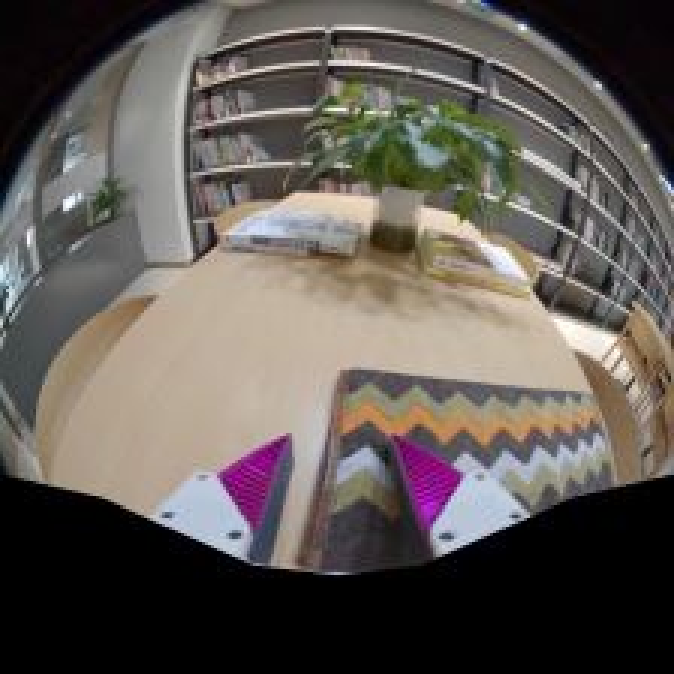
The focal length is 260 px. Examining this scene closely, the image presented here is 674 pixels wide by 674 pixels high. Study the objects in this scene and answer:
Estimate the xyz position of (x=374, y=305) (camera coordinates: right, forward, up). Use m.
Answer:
(0.049, 0.345, 0.041)

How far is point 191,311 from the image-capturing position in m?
0.314

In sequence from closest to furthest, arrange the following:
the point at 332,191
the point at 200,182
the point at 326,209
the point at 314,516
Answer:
the point at 314,516
the point at 326,209
the point at 332,191
the point at 200,182

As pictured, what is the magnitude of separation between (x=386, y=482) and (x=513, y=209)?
2.340m

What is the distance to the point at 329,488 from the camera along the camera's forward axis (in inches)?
6.08

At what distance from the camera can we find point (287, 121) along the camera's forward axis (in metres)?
1.463

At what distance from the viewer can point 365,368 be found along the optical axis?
0.239 meters

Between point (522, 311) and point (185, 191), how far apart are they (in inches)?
90.45

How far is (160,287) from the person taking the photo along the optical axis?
177.6cm

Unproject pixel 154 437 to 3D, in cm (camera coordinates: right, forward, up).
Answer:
(-16.2, 17.7, -9.0)

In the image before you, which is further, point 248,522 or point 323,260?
point 323,260

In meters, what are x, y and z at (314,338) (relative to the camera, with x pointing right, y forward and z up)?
(-0.025, 0.289, -0.002)

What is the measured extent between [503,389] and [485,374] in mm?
38

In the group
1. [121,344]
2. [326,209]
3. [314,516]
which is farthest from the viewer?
[326,209]

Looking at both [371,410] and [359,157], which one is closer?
[371,410]

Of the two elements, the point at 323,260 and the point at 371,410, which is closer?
the point at 371,410

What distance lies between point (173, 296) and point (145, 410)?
20.6cm

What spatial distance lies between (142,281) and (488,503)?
8.595ft

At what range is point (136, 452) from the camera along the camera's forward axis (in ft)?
0.529

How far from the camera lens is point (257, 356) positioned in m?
0.263

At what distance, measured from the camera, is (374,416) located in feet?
0.660

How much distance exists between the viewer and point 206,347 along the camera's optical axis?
0.873ft

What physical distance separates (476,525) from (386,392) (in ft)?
0.524
